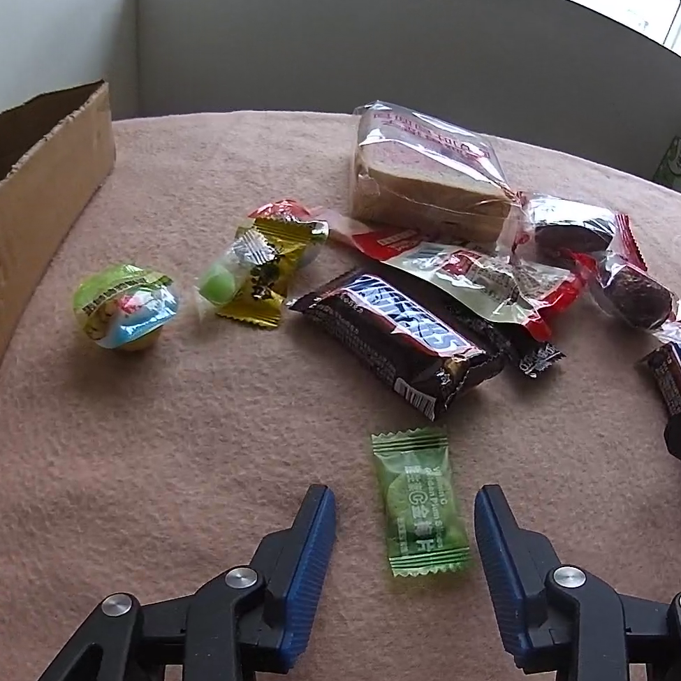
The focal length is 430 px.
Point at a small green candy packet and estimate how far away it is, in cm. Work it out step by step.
Location: (427, 537)
Edge pixels: (384, 507), (454, 497)
Size in the image = sqrt((454 - 384)^2 + (507 - 497)^2) = 71 px
Real size ≈ 2.1 cm
Depth = focal length * real size / size in the image = 430 * 2.1 / 71 = 12.7 cm
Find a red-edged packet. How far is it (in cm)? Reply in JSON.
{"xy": [621, 285], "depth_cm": 18.5}
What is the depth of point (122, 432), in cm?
11.9
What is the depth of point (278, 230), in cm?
16.6
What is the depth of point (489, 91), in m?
0.645
